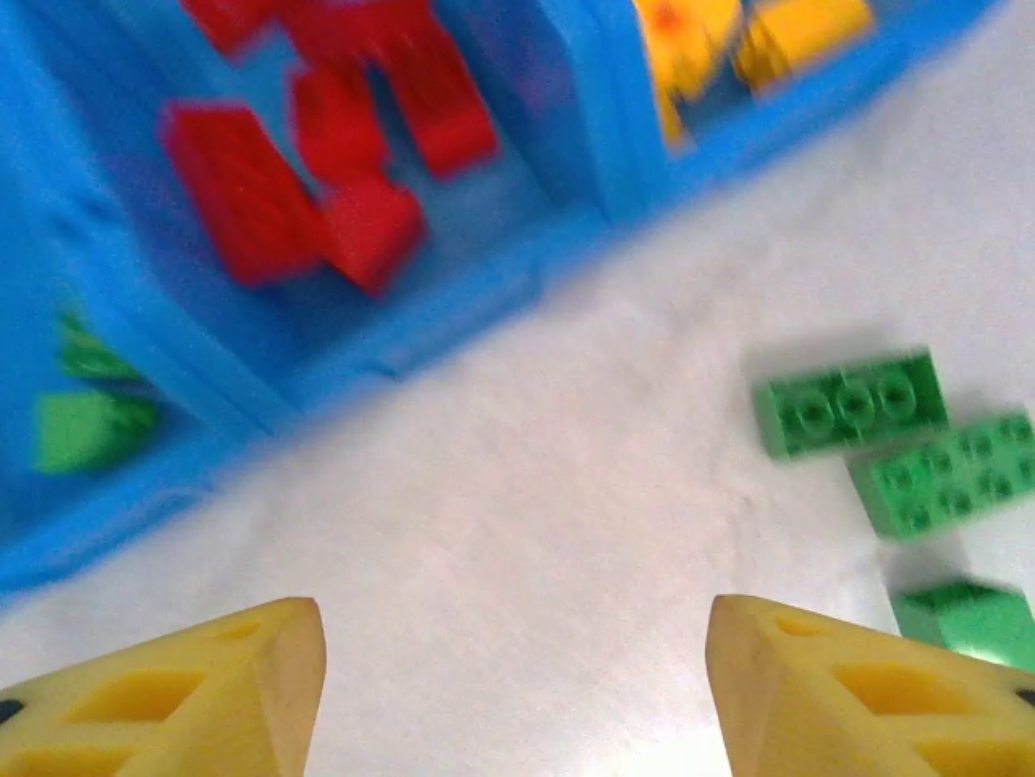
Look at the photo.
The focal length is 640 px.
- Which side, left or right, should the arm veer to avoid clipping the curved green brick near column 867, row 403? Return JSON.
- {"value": "left"}
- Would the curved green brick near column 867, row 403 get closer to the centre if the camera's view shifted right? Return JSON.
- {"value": "yes"}
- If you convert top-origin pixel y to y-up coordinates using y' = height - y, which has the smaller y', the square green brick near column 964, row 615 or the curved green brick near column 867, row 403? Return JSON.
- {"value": "the square green brick"}
